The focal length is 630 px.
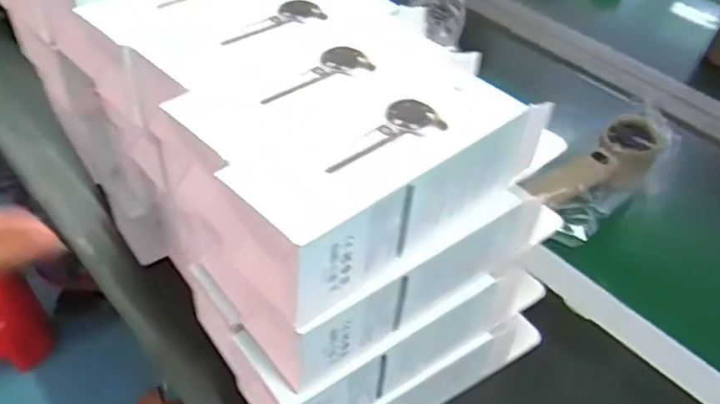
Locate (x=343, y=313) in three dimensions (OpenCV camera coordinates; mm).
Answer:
(-8, 56, 313)

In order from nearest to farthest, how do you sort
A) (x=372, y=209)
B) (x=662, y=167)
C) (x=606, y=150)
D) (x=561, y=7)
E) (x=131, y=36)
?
(x=372, y=209) < (x=131, y=36) < (x=606, y=150) < (x=561, y=7) < (x=662, y=167)

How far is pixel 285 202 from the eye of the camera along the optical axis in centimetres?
27.4

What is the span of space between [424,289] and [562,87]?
2.914 feet

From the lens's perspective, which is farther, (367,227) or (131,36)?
(131,36)

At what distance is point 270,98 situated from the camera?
0.328 metres

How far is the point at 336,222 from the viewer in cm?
26.9

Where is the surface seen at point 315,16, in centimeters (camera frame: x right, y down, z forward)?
(-2.8, -11.6, 39.9)

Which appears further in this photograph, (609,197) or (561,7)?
(561,7)

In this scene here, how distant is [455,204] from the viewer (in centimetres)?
34.0

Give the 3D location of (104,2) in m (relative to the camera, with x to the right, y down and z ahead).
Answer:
(-0.158, -0.124, 0.387)

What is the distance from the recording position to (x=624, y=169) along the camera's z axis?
2.116 ft

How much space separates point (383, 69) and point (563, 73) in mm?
872

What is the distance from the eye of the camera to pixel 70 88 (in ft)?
1.598

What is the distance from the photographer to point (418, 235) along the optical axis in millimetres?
329

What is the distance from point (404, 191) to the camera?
0.296 metres

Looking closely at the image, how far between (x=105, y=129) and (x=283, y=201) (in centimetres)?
30.0

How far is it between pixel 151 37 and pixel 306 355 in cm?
20.3

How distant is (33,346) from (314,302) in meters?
1.233

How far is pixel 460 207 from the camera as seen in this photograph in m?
0.347

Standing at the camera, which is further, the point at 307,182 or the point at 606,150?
the point at 606,150

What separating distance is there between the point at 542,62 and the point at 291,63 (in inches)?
35.53

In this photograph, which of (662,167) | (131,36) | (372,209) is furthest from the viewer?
(662,167)
